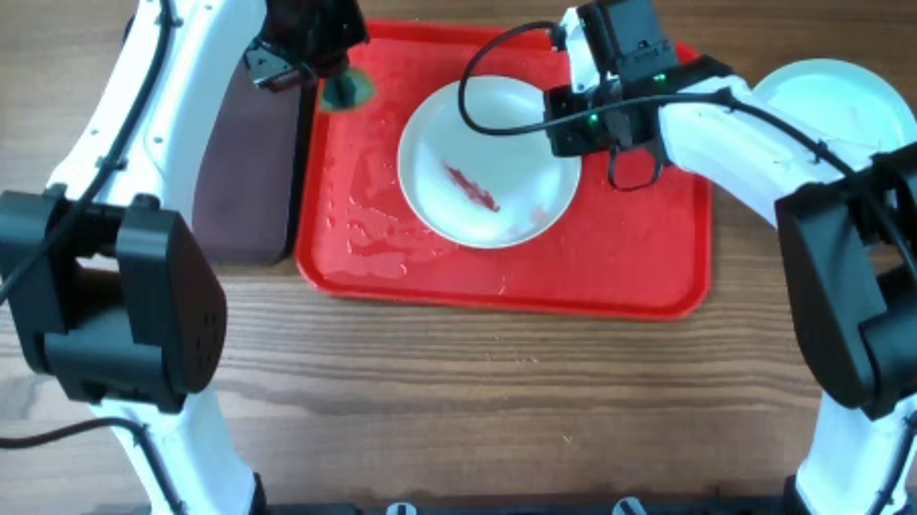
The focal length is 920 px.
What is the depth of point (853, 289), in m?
0.486
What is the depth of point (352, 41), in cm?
73.3
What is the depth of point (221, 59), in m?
0.540
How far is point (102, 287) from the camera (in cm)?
49.9
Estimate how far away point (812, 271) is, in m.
0.487
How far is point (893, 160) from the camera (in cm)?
50.2
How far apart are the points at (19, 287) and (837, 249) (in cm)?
42.1
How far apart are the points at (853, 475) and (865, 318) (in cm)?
16.8
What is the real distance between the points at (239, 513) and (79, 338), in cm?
23.7
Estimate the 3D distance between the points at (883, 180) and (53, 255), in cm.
45.6
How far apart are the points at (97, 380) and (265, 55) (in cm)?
32.5
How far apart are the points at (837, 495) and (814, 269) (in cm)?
23.9
